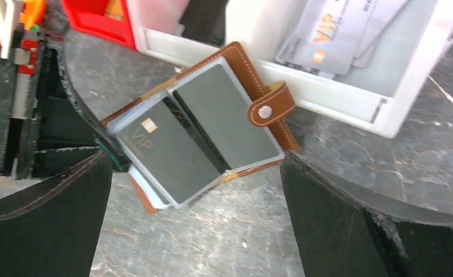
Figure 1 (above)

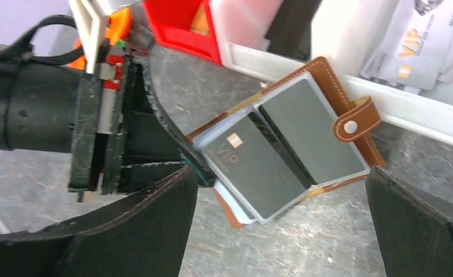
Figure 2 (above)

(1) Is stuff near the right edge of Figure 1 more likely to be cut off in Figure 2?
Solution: yes
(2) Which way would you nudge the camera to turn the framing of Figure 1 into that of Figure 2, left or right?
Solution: left
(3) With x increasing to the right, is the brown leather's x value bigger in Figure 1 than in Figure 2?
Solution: no
